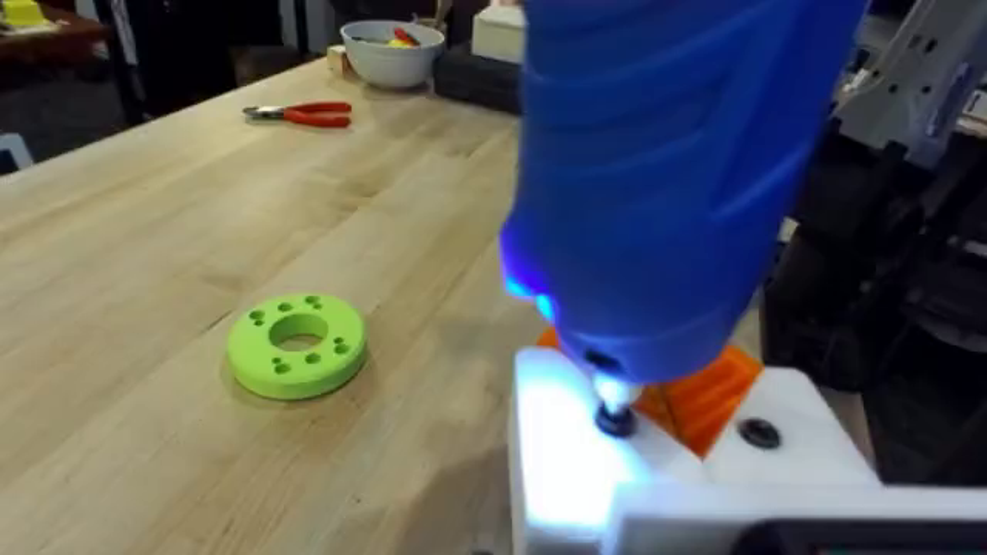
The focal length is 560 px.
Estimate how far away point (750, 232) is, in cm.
9.0
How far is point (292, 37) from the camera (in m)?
2.459
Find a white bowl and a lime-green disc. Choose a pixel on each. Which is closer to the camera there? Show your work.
White bowl: pixel (392, 68), depth ≈ 80.0 cm
Lime-green disc: pixel (293, 372), depth ≈ 34.6 cm
Comparison: 34.6 < 80.0
Closer: lime-green disc
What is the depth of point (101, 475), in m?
0.300
